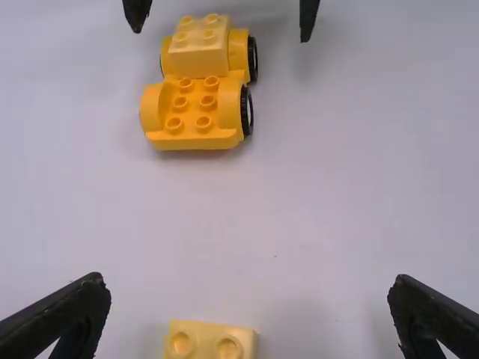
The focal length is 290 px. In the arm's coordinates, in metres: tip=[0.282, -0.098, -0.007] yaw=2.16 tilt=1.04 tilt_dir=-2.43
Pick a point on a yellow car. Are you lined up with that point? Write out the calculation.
Yellow car: at (192, 111)
Where the gripper would land if it went straight down: (264, 307)
Gap right in the picture ≈ -0.033 m
Gap up in the picture ≈ 0.099 m
Picture right, in the arm's axes = (cos(yaw), sin(yaw)) = (cos(2.16), sin(2.16)) = (-0.556, 0.831)
Picture up, in the arm's axes = (-sin(yaw), cos(yaw)) = (-0.831, -0.556)
Move = gap right * picture right + gap up * picture up = -0.033 * (-0.556, 0.831) + 0.099 * (-0.831, -0.556) = (-0.064, -0.082) m
Target = tip + move = (0.282, -0.098) + (-0.064, -0.082) = (0.218, -0.180) m
Distance to move = sqrt((-0.064)^2 + (-0.082)^2) = 0.104 m
Lined up (within 0.02 m)? 0.104 >= 0.02, so no
